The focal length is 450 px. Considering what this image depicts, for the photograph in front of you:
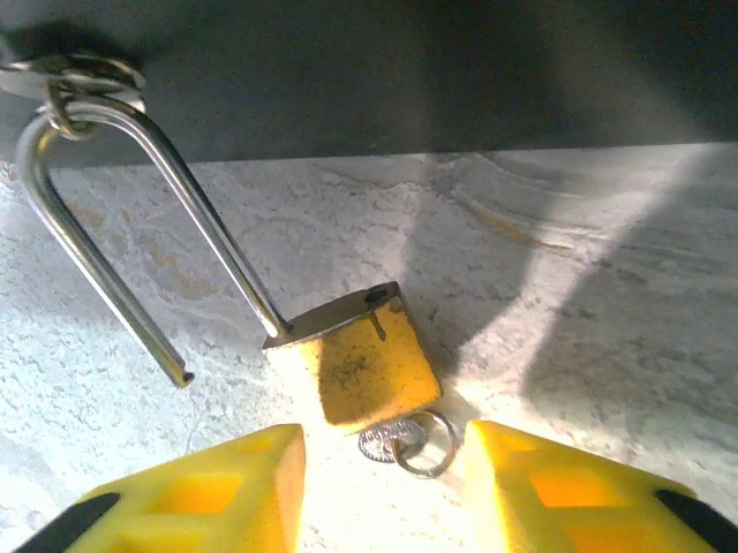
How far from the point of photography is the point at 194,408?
134mm

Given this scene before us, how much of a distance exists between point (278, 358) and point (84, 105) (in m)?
0.05

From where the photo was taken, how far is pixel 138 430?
14.3 cm

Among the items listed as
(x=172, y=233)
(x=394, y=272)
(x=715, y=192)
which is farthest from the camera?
(x=172, y=233)

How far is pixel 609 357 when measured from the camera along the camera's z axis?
89 millimetres

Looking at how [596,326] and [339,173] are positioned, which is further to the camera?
[339,173]

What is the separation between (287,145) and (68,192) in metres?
0.10

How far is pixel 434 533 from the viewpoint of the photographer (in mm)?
103

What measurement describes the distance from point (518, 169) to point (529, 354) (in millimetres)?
40

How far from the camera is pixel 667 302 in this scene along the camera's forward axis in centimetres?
8.5

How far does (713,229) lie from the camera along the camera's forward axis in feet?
0.27

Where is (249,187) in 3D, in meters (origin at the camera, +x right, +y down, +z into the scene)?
(-0.035, -0.025, 0.127)

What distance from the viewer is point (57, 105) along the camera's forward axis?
0.07m

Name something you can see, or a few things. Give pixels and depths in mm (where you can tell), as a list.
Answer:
- split ring (426, 445)
- brass padlock (369, 363): 89 mm
- key (391, 438): 108 mm

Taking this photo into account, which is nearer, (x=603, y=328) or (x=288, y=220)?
(x=603, y=328)

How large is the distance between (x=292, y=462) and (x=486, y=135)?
0.241 ft

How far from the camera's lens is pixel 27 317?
6.64 inches

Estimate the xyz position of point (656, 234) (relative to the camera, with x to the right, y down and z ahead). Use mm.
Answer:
(54, -8, 86)
